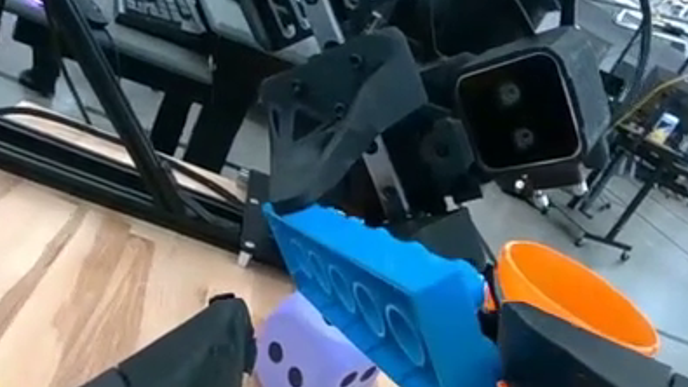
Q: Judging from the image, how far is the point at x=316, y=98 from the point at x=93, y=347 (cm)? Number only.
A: 30.3
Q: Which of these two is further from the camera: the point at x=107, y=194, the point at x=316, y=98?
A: point at x=107, y=194
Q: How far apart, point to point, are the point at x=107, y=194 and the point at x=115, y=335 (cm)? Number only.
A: 19.3
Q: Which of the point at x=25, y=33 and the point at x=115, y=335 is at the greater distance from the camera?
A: point at x=25, y=33
